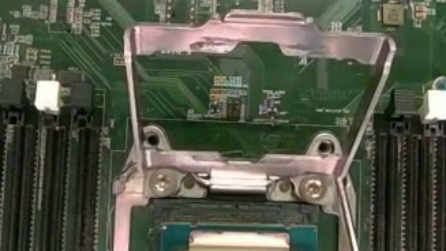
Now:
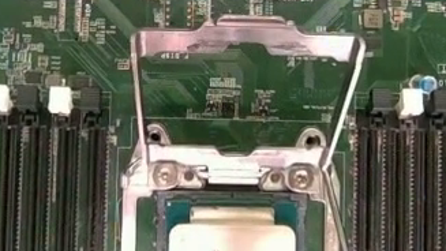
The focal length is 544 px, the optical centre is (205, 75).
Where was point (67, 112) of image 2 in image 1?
[56, 110]
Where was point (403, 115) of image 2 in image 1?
[427, 119]
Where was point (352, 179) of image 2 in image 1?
[369, 190]
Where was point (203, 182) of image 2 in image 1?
[205, 190]
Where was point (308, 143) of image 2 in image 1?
[321, 150]
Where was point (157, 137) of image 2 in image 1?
[155, 140]
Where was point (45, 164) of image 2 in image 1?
[31, 167]
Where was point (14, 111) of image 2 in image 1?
out of view
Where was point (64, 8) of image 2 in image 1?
out of view
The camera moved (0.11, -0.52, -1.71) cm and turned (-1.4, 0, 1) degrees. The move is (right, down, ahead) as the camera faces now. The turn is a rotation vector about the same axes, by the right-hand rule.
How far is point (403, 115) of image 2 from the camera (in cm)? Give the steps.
Match in image 1: (427, 119)
Lens distortion: small
Corrected for the turn = (427, 119) rotated by (1.4, 0, -1) degrees = (427, 102)
Disparity in x = 427 - 403 = 24 px
Pixels from centre = 427 - 205 = 222 px
Depth = (focal length × move right - pixels from centre × move ahead) / disparity = (544 × 0.11 - 222 × (-1.71)) / 24 = (59.84 - (-379.62)) / 24 = 439.46 / 24 = 18.3 cm
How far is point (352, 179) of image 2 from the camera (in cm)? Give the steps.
Match in image 1: (369, 190)
Lens distortion: small
Corrected for the turn = (369, 190) rotated by (1.4, 0, -1) degrees = (370, 173)
Disparity in x = 370 - 352 = 18 px
Pixels from centre = 370 - 205 = 165 px
Depth = (focal length × move right - pixels from centre × move ahead) / disparity = (544 × 0.11 - 165 × (-1.71)) / 18 = (59.84 - (-282.15)) / 18 = 341.99 / 18 = 19.0 cm
